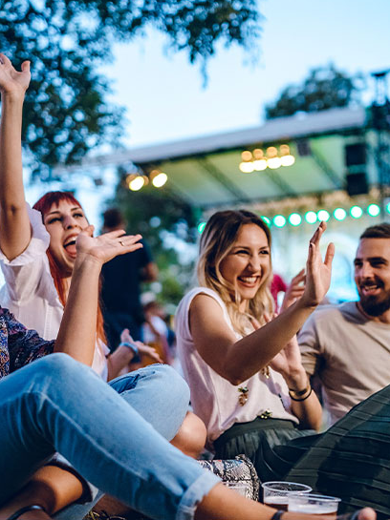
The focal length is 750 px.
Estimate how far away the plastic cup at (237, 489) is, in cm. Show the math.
Endpoints: (224, 484), (252, 497)
Actual size ≈ 10.6 cm
Size in pixels = √((252 - 224)² + (497 - 484)²) = 31 px
Distance from the camera = focal length · actual size / size in pixels = 750 · 10.6 / 31 = 256.5 cm
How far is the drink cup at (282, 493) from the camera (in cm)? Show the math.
Endpoints: (261, 485), (311, 491)
Actual size ≈ 14.4 cm
Size in pixels = √((311 - 261)² + (491 - 485)²) = 50 px
Distance from the camera = focal length · actual size / size in pixels = 750 · 14.4 / 50 = 216.0 cm
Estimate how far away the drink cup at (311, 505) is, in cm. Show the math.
Endpoints: (288, 502), (338, 505)
Actual size ≈ 13.4 cm
Size in pixels = √((338 - 288)² + (505 - 502)²) = 50 px
Distance from the camera = focal length · actual size / size in pixels = 750 · 13.4 / 50 = 201.0 cm
